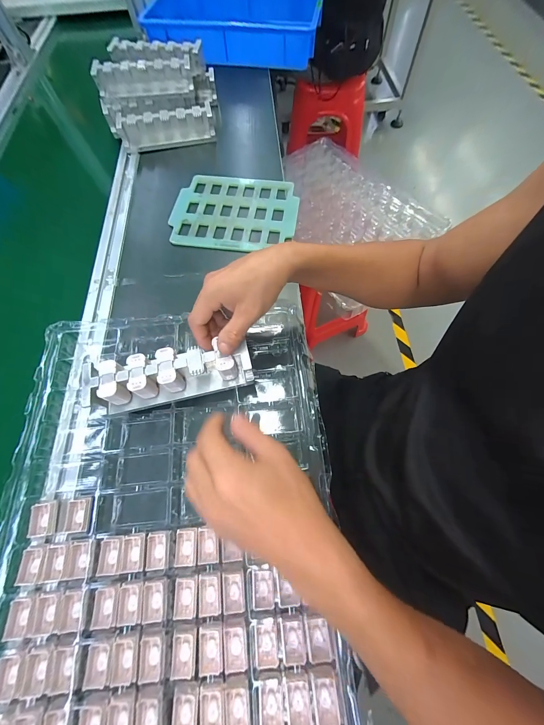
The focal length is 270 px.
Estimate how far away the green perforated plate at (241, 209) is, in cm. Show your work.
Endpoints: (171, 210), (296, 220)
Actual size: about 22.8 cm
Size in the image = sqrt((296 - 171)^2 + (220 - 210)^2) = 125 px
Distance from the camera = focal length * actual size / size in the image = 270 * 22.8 / 125 = 49.2 cm
